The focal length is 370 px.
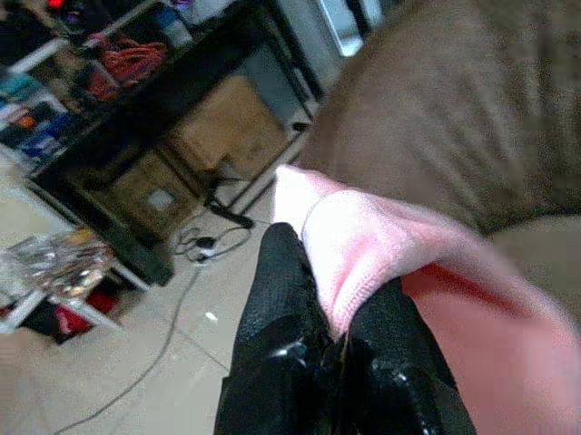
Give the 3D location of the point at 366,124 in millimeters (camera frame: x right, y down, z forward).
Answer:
(100, -116, 479)

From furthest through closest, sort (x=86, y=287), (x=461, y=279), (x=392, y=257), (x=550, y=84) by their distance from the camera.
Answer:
(x=86, y=287) → (x=550, y=84) → (x=461, y=279) → (x=392, y=257)

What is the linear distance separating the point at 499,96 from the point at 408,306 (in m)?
0.493

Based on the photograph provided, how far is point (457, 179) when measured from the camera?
502 mm

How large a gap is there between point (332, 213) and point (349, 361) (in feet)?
0.095

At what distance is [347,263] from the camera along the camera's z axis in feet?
0.219

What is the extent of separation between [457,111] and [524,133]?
89 mm

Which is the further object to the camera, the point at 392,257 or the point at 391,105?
the point at 391,105

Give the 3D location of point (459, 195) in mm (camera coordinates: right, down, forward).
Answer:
(238, -25, 511)

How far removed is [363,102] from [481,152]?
17.2 cm

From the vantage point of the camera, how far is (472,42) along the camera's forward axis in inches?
17.75

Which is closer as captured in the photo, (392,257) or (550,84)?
(392,257)

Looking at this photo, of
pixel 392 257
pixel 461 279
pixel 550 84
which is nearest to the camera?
pixel 392 257

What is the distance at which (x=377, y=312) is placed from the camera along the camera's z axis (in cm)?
6.1

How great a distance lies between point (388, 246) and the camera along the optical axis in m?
0.068

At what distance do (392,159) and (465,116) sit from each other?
10.8cm

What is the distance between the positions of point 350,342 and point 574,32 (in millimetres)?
510

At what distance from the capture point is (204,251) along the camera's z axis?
1538 millimetres

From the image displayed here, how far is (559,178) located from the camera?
48.0 cm

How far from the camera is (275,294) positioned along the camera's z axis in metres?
0.064

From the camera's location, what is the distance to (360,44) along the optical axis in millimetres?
538

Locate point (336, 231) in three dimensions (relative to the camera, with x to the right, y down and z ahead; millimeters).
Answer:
(9, 4, 72)

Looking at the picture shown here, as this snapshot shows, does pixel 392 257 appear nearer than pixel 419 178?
Yes
